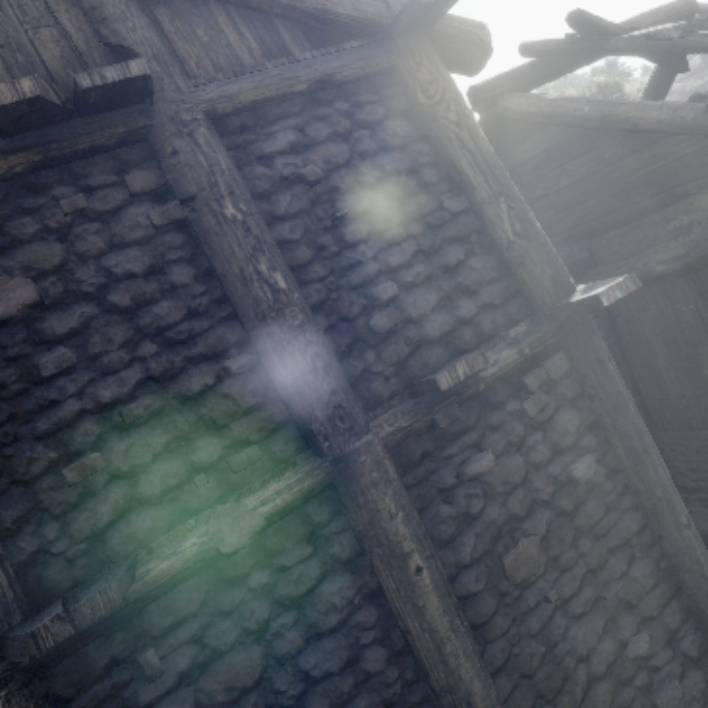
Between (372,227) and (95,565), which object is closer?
(95,565)

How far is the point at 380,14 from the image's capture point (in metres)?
5.27

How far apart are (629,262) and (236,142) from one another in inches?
238

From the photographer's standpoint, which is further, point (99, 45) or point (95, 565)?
point (99, 45)

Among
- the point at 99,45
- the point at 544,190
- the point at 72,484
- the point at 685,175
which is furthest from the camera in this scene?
the point at 544,190

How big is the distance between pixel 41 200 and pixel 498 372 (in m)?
3.70

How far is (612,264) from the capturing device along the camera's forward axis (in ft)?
28.9

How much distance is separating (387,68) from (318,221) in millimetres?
1706

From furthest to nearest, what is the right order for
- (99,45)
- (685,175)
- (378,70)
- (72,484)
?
1. (685,175)
2. (378,70)
3. (99,45)
4. (72,484)

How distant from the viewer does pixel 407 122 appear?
539cm

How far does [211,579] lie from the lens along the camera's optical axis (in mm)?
4190

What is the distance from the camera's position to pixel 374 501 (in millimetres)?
4517

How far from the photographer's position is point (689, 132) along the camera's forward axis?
7.03 metres

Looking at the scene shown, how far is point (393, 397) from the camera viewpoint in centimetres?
487

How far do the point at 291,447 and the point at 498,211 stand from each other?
9.02ft

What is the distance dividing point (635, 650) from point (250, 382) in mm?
3931

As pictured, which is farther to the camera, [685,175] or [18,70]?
[685,175]

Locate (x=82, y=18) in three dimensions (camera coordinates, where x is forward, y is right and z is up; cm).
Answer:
(433, -205, 253)

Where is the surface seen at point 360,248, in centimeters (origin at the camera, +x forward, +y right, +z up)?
(496, 5, 88)

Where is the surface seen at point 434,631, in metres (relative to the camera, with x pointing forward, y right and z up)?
(4.58, 0.55, -1.88)

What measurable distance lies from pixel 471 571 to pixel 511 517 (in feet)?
1.77

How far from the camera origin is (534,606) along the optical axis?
5112 mm

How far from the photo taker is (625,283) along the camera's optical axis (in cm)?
513
